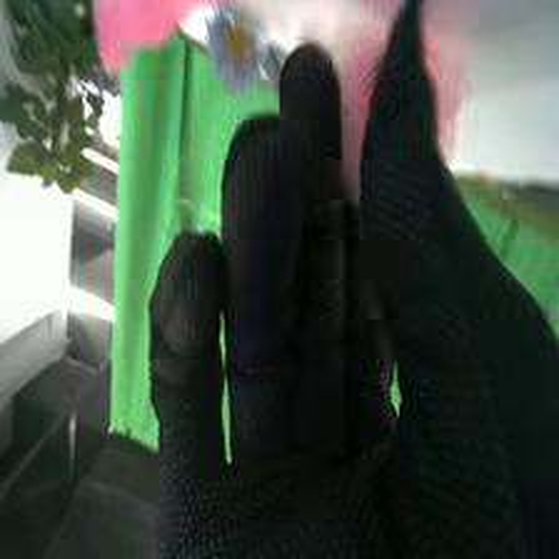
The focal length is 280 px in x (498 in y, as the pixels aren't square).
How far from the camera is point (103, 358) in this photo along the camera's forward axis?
3491mm

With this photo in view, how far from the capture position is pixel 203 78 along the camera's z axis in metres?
1.195

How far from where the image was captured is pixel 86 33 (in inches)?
89.76

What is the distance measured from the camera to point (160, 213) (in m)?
1.267

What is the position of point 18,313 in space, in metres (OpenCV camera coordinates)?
(-2.560, 0.194, 2.717)

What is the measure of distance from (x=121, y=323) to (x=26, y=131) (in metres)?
1.770

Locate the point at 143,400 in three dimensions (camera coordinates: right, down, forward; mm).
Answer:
(-694, 346, 1404)

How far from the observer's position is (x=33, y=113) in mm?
2274

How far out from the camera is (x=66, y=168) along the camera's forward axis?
2.498m

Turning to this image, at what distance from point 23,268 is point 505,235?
372.0 cm

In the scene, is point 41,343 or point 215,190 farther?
point 41,343

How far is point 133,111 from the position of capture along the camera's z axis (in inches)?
46.81

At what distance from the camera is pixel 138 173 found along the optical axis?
122.7 centimetres

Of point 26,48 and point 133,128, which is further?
point 26,48

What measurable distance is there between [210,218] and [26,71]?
2.107m

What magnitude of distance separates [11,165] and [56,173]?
278mm

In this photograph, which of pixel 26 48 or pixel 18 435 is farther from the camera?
pixel 18 435

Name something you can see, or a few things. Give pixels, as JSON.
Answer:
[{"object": "blue-grey flower", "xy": [235, 48]}]
